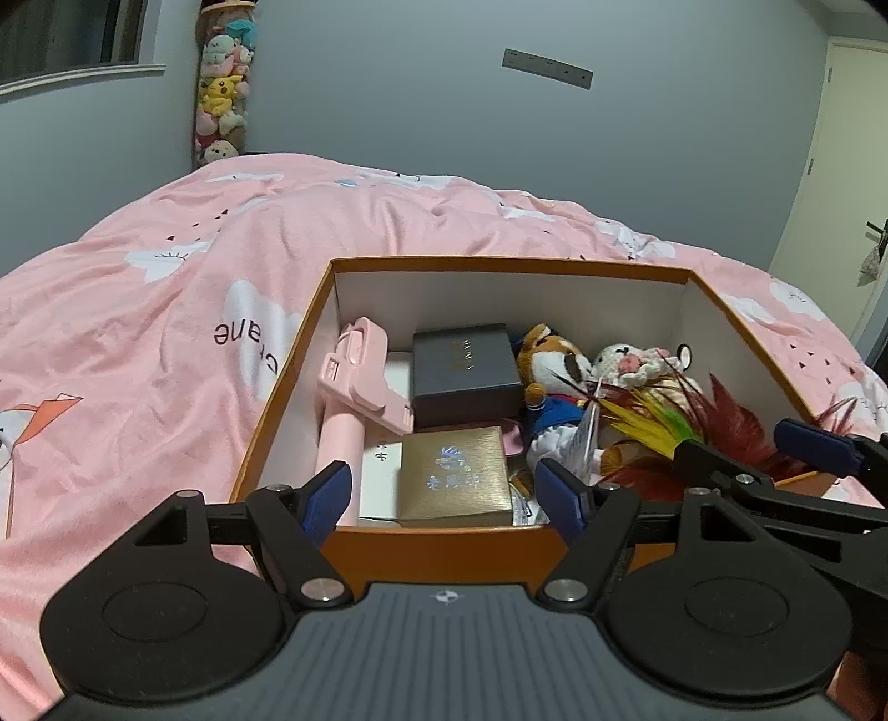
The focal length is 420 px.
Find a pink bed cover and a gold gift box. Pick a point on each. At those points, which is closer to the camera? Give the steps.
Pink bed cover: at (146, 336), depth: about 28.5 cm
Gold gift box: at (454, 476), depth: about 23.6 cm
Compare the depths: 23.6 < 28.5
Closer: gold gift box
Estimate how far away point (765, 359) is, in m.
0.216
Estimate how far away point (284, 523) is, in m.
0.081
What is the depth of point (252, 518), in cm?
8.2
